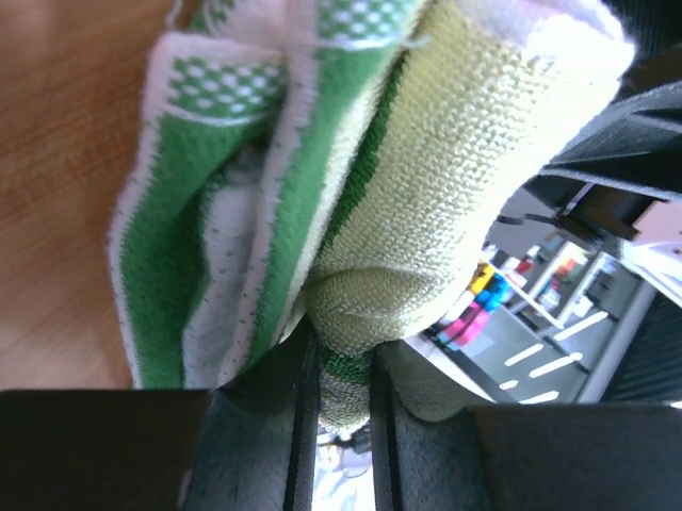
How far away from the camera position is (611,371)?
3.648m

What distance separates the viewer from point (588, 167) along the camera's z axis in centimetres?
11.5

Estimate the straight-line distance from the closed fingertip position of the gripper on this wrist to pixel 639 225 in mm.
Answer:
387

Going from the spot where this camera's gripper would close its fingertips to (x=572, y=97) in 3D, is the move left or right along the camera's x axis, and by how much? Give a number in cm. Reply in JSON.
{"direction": "right", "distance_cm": 3.6}

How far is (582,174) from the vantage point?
4.60 inches

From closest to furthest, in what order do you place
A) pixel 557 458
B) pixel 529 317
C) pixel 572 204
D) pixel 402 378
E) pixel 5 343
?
1. pixel 557 458
2. pixel 5 343
3. pixel 402 378
4. pixel 572 204
5. pixel 529 317

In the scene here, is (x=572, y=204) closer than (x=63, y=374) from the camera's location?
No

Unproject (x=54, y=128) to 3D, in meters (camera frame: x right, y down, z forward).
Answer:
(-0.032, -0.014, 0.045)

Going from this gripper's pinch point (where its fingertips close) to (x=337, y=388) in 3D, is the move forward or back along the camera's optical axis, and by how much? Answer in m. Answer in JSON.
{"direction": "back", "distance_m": 0.030}

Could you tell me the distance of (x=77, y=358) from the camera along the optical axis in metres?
0.081

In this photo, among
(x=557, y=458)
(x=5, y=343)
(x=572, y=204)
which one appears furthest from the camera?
(x=572, y=204)

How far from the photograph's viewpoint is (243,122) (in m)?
0.058

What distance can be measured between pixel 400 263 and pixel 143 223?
0.051 metres

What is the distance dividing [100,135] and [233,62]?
0.019 m

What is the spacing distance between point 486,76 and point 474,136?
0.010 m

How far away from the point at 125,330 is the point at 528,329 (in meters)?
4.255

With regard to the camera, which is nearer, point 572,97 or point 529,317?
point 572,97

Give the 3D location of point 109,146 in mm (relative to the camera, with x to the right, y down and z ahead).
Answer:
(-30, -14, 52)

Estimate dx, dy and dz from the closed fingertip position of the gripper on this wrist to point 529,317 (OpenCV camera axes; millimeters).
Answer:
(1717, 542, 3779)

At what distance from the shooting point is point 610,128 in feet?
0.304

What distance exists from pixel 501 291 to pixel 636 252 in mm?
3850

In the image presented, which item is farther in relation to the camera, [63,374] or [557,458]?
[63,374]

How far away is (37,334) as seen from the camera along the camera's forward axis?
6.7 cm

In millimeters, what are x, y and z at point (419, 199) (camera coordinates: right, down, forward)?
(14, -11, 80)

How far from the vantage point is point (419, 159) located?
2.96 inches

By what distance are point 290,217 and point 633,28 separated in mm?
107

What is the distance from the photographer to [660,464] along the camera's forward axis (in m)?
0.030
